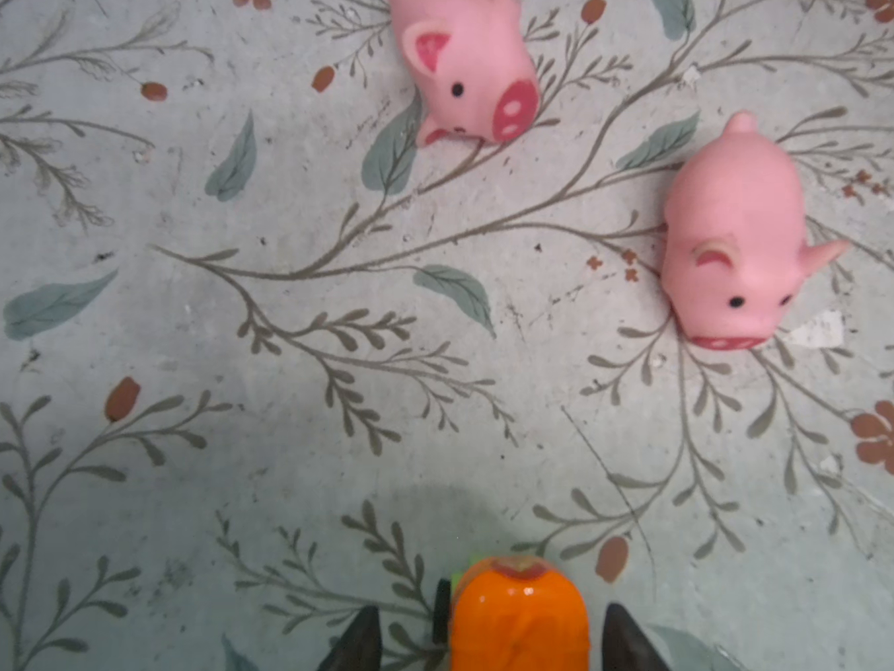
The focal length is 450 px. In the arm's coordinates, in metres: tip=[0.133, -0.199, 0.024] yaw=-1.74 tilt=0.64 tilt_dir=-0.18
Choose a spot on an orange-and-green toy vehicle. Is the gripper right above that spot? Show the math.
Orange-and-green toy vehicle: at (517, 667)
Going straight down, the gripper lands at: (486, 635)
Error right in the image ≈ 0.005 m
Error up in the image ≈ 0.001 m
Image right, in the arm's axes = (cos(yaw), sin(yaw)) = (cos(-1.74), sin(-1.74)) = (-0.168, -0.986)
Image up, in the arm's axes = (-sin(yaw), cos(yaw)) = (0.986, -0.168)
Move = error right × image right + error up × image up = 0.005 × (-0.168, -0.986) + 0.001 × (0.986, -0.168) = (0.000, -0.005) m
Goal = tip + move = (0.133, -0.199) + (0.000, -0.005) = (0.133, -0.204) m
Length of the move = √(0.000² + (-0.005)²) = 0.005 m
Lined up (within 0.02 m)? 0.005 < 0.02, so yes
